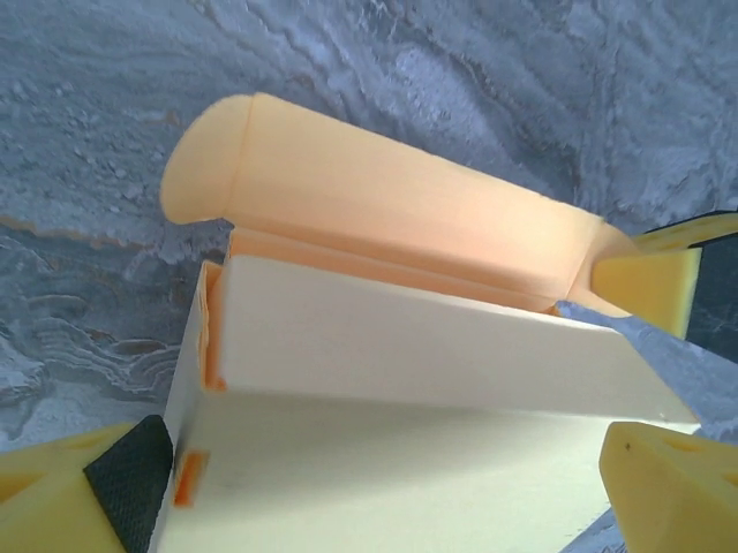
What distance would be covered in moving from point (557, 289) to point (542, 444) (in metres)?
0.09

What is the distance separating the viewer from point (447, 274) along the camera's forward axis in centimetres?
17.2

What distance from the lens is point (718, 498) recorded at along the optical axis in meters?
0.06

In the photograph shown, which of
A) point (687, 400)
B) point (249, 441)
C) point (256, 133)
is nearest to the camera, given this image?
point (249, 441)

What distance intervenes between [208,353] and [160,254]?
0.303 feet

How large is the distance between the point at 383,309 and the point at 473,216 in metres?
0.07

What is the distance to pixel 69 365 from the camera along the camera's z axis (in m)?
0.15

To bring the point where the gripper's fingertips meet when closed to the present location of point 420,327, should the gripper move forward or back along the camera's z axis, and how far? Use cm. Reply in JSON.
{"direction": "forward", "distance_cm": 2.3}

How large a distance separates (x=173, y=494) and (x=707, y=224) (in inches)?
8.45

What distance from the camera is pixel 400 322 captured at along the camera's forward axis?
114 millimetres

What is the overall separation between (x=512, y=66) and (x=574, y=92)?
0.228ft

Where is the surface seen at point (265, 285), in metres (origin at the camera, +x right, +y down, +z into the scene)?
(-0.025, 0.002, 0.106)

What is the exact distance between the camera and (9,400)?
0.14 metres

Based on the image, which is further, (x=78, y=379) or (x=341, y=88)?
(x=341, y=88)

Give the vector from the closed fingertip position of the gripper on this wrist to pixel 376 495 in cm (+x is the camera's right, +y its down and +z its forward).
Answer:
(-0.1, 2.0, 2.0)

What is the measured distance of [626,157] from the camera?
364 mm

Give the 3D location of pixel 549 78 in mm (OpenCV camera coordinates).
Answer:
(122, -138, 312)

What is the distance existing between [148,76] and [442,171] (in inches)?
4.54

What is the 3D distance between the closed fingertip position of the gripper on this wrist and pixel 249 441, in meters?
0.03

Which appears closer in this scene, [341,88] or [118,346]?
[118,346]

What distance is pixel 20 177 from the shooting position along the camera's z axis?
0.14 metres

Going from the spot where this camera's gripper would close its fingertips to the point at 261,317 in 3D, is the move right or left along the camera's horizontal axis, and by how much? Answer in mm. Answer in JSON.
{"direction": "left", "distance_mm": 26}

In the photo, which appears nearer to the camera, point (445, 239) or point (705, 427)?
point (445, 239)

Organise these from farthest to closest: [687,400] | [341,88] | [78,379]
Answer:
[687,400] → [341,88] → [78,379]

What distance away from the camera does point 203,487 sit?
3.64 inches

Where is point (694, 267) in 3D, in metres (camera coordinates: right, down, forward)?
(0.116, -0.003, 0.162)

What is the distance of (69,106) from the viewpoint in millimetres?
153
